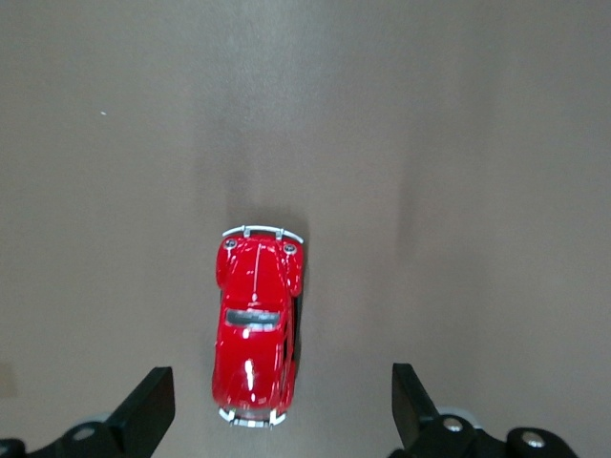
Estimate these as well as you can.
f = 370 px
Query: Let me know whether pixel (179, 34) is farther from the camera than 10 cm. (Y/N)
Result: Y
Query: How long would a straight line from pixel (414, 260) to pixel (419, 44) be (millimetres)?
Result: approximately 114 mm
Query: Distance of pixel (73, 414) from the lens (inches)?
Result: approximately 8.8 in
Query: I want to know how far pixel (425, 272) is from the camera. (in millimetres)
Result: approximately 209 mm
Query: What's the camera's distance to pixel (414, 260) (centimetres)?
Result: approximately 20.8 cm
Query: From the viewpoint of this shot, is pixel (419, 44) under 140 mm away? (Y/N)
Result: N
